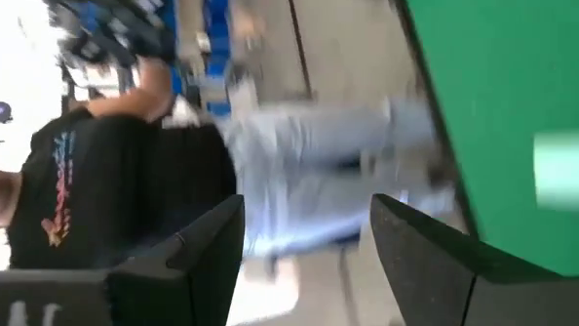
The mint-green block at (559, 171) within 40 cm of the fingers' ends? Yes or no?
yes
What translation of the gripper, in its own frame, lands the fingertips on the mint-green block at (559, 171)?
right 16.2 cm, then down 2.2 cm, then forward 7.8 cm
